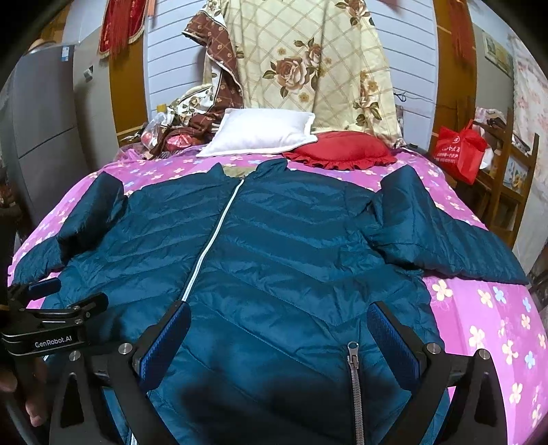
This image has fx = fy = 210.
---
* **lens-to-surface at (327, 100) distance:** 835 mm
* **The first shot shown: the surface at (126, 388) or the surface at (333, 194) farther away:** the surface at (333, 194)
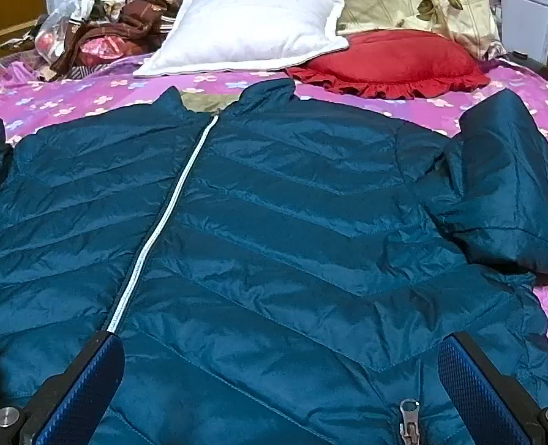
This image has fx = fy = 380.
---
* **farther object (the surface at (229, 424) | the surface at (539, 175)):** the surface at (539, 175)
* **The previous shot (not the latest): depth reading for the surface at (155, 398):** 116 mm
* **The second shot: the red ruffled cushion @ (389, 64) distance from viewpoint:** 613 mm
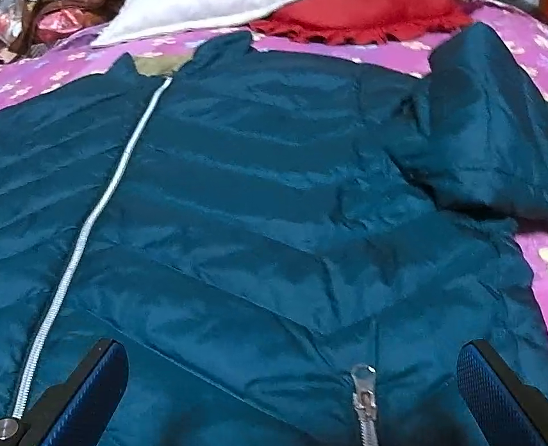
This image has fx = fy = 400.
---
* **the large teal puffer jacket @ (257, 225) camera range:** 244 mm
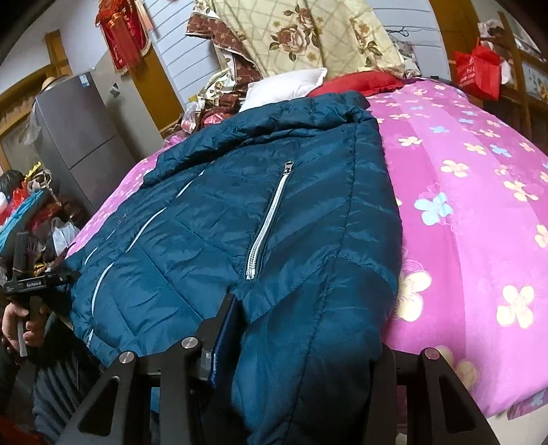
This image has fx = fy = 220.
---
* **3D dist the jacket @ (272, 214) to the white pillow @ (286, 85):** 854 mm
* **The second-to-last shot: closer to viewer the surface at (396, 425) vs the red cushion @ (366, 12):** the surface at (396, 425)
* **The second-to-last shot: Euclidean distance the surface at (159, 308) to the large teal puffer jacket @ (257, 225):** 81 mm
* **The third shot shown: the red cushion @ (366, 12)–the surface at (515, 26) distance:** 327 mm
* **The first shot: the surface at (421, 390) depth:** 42 mm
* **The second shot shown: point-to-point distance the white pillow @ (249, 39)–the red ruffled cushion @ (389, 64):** 282 mm
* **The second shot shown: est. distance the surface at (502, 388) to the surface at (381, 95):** 570 mm
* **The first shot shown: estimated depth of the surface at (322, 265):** 246 mm
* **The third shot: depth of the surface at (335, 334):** 185 mm
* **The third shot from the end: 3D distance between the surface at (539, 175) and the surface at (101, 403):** 335 mm
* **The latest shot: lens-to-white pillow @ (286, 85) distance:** 804 mm
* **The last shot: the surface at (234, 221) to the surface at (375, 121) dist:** 250 mm
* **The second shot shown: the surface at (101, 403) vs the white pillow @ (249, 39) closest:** the surface at (101, 403)
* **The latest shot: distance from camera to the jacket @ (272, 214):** 178 mm
